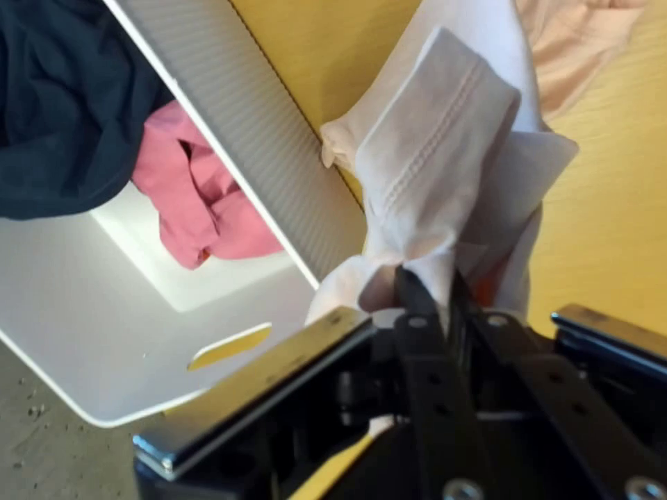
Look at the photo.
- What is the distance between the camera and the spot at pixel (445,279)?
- Relative to the camera, the spot at pixel (445,279) sits at a depth of 153 millimetres.
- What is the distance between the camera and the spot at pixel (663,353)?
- Relative to the camera, the spot at pixel (663,353) sits at a depth of 109 millimetres.
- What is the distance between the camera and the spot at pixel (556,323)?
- Relative to the camera, the spot at pixel (556,323) sits at a depth of 126 millimetres.
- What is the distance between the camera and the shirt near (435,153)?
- Relative to the camera, the shirt near (435,153) sits at a depth of 155 millimetres.
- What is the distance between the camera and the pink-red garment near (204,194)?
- Relative to the camera, the pink-red garment near (204,194) sits at a depth of 435 millimetres.
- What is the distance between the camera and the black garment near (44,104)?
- Relative to the camera, the black garment near (44,104) sits at a depth of 411 millimetres.
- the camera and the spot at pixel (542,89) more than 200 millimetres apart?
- Yes
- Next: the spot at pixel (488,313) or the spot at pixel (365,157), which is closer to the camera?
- Of the spot at pixel (488,313) and the spot at pixel (365,157), the one in front from the camera's view is the spot at pixel (488,313).
